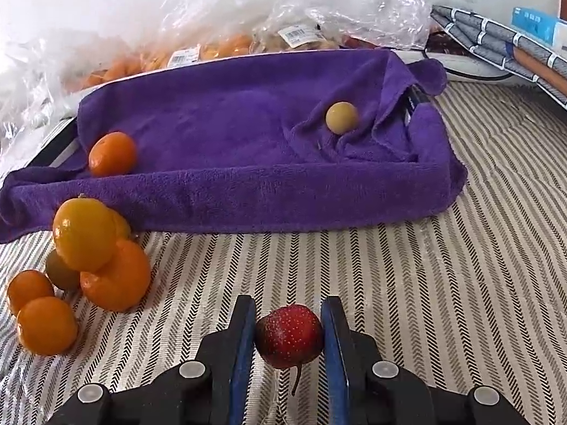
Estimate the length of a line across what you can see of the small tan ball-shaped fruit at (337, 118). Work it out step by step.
Real span ~ 2.4 cm
Opposite edges: (326, 124), (357, 110)
Apparent span = sqrt((357 - 326)**2 + (124 - 110)**2) = 34 px
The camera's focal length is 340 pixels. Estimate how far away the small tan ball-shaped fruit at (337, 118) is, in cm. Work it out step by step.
Depth = focal length * real span / apparent span = 340 * 2.4 / 34 = 24.0 cm
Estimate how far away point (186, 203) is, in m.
0.18
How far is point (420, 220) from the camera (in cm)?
18.1
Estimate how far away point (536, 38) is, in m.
0.29
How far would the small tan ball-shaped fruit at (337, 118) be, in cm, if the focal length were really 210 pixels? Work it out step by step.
Depth = focal length * real span / apparent span = 210 * 2.4 / 34 = 14.8 cm
